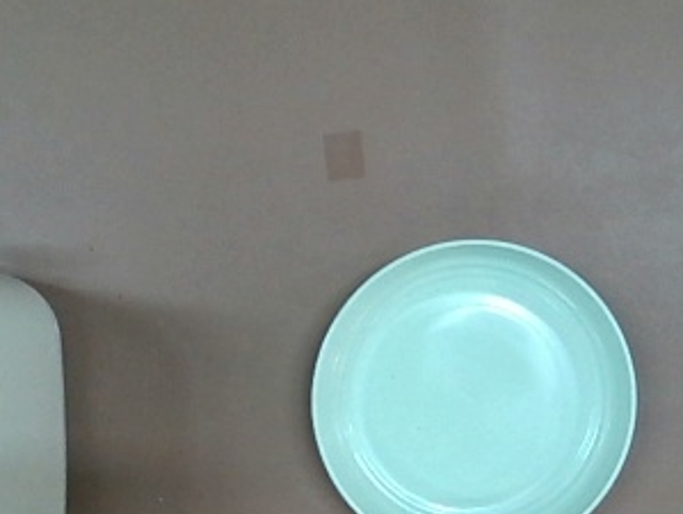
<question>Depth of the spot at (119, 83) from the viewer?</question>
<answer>22.8 inches.</answer>
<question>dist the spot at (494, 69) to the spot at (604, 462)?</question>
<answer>10.0 inches.</answer>
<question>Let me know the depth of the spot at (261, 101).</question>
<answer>22.7 inches.</answer>
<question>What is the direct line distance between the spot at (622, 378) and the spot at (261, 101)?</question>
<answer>11.2 inches.</answer>
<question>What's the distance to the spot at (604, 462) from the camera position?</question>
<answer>21.1 inches.</answer>
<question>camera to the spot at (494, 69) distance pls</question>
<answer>22.5 inches.</answer>
